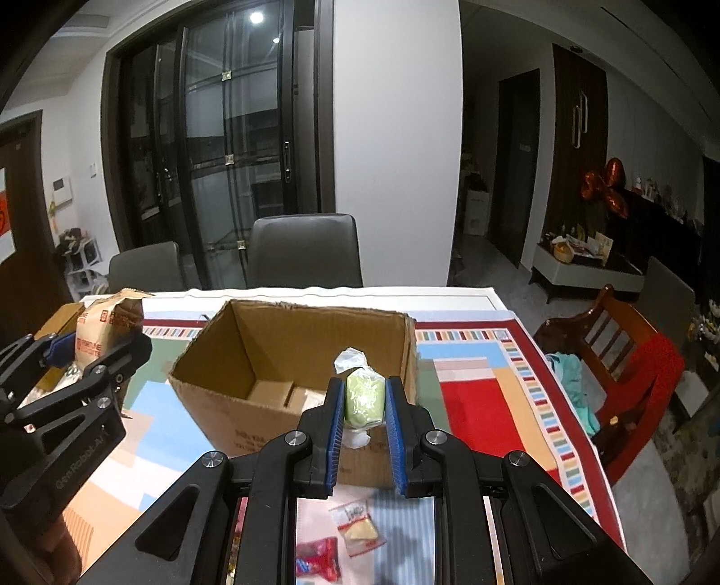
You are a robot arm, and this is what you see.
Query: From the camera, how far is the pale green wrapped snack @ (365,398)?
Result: 0.115 m
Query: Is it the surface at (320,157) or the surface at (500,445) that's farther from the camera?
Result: the surface at (320,157)
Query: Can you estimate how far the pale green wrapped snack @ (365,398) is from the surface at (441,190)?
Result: 1.305 m
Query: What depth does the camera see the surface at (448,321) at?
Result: 0.552 m
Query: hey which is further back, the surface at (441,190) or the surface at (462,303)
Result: the surface at (441,190)
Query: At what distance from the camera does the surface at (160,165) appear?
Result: 1.190 m
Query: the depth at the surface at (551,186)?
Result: 1.766 m
